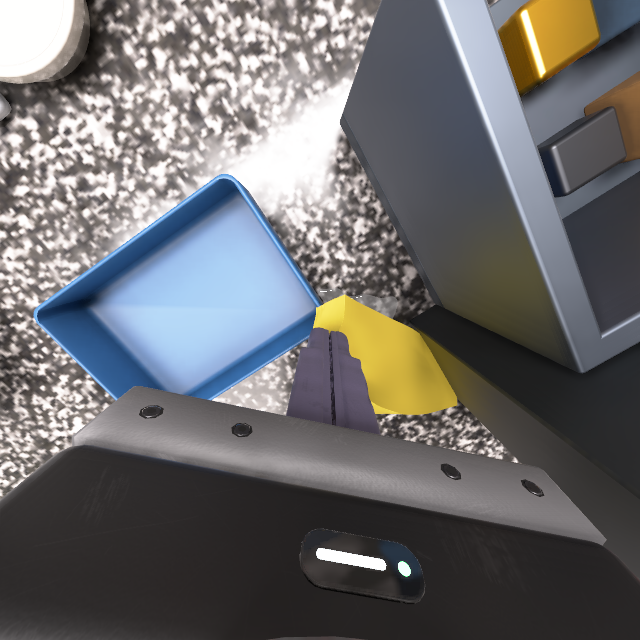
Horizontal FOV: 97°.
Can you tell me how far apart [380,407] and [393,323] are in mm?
73

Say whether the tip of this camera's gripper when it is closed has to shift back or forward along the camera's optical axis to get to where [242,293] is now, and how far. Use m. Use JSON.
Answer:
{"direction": "forward", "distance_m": 0.071}

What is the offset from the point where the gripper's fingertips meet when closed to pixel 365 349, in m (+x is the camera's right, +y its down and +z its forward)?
(0.030, 0.004, 0.022)

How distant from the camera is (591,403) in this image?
0.390ft

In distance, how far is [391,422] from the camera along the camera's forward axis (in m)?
0.309

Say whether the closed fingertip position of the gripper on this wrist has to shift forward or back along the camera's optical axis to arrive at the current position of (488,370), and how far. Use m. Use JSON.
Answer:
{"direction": "back", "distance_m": 0.019}

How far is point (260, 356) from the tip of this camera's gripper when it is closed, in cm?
8.5

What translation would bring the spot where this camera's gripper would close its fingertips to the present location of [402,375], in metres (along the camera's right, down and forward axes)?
(0.064, 0.028, 0.047)

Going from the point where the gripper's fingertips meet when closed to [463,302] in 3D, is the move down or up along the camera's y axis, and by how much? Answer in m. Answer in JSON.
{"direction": "up", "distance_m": 0.030}

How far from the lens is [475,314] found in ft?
0.656

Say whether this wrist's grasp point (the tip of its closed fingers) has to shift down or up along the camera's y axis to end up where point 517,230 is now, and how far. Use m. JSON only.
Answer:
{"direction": "up", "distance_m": 0.054}

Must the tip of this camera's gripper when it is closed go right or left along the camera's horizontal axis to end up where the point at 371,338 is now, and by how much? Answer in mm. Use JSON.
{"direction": "right", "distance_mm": 35}

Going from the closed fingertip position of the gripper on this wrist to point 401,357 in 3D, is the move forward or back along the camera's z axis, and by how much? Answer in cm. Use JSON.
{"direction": "forward", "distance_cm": 5.2}

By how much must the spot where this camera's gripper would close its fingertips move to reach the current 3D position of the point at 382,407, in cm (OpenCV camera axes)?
(4.2, 4.6, 1.9)

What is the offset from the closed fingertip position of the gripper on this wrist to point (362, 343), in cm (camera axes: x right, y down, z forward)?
(2.7, 0.0, 2.0)

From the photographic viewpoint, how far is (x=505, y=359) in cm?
16.6

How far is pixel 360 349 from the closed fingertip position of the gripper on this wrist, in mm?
32

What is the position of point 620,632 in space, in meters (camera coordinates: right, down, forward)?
(0.045, 0.047, 0.042)

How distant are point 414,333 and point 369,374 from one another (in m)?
0.078

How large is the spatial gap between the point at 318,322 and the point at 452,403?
0.164 m
